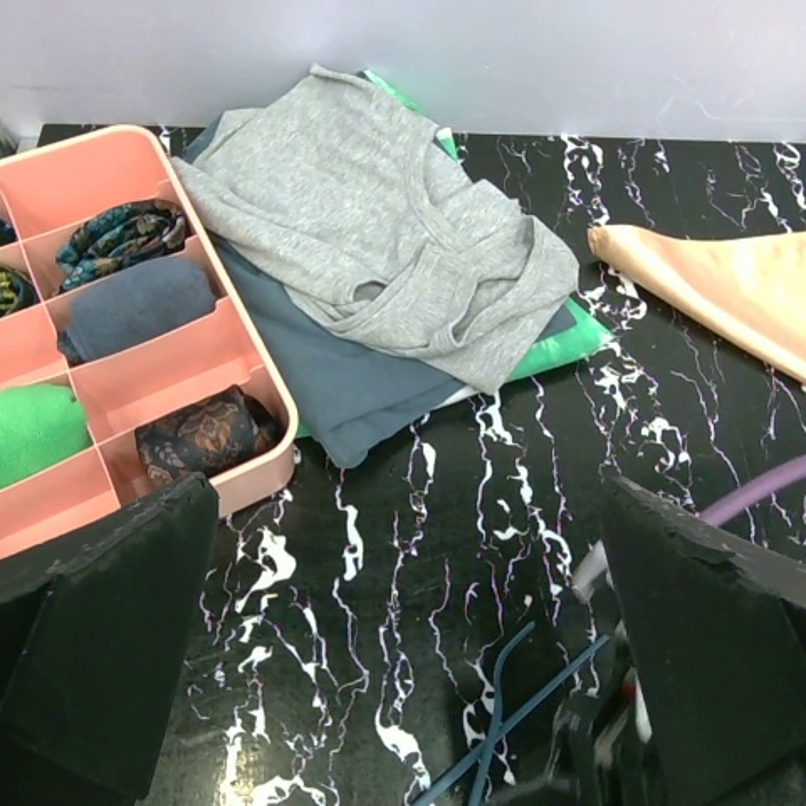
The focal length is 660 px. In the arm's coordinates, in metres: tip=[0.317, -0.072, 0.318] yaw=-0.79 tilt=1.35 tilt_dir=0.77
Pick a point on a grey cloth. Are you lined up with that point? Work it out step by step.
Grey cloth: at (370, 219)
Going straight down, the gripper lands at: (383, 660)
Error right in the picture ≈ -0.024 m
Error up in the picture ≈ 0.320 m
Picture right, in the arm's axes = (cos(yaw), sin(yaw)) = (cos(-0.79), sin(-0.79)) = (0.704, -0.710)
Picture up, in the arm's axes = (-sin(yaw), cos(yaw)) = (0.710, 0.704)
Move = error right × picture right + error up × picture up = -0.024 × (0.704, -0.710) + 0.320 × (0.710, 0.704) = (0.210, 0.242) m
New position = tip + move = (0.317, -0.072) + (0.210, 0.242) = (0.527, 0.170) m
Length of the move = √(0.210² + 0.242²) = 0.320 m
Lined up (within 0.02 m)? 0.320 ≥ 0.02, so no
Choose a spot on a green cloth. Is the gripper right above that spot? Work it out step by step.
Green cloth: at (561, 348)
Going straight down, the gripper lands at: (383, 660)
Error right in the picture ≈ 0.127 m
Error up in the picture ≈ 0.223 m
Picture right, in the arm's axes = (cos(yaw), sin(yaw)) = (cos(-0.79), sin(-0.79)) = (0.704, -0.710)
Picture up, in the arm's axes = (-sin(yaw), cos(yaw)) = (0.710, 0.704)
Move = error right × picture right + error up × picture up = 0.127 × (0.704, -0.710) + 0.223 × (0.710, 0.704) = (0.248, 0.067) m
New position = tip + move = (0.317, -0.072) + (0.248, 0.067) = (0.565, -0.005) m
Length of the move = √(0.248² + 0.067²) = 0.257 m
Lined up (within 0.02 m)? 0.257 ≥ 0.02, so no
